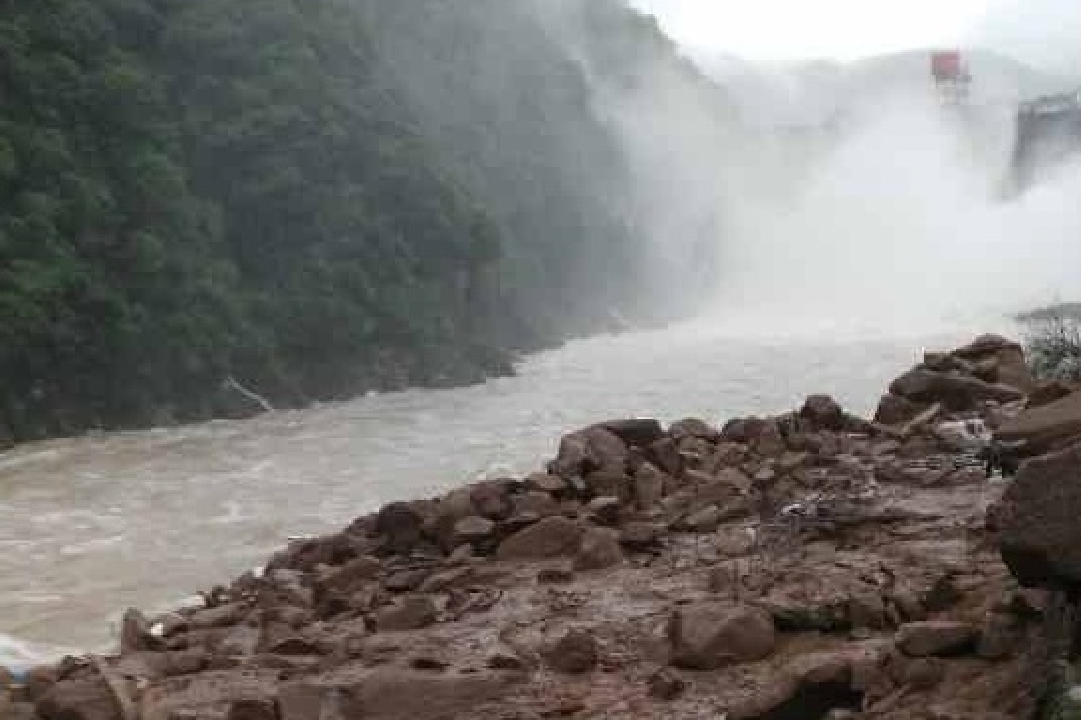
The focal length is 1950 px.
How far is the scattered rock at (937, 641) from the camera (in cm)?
668.8
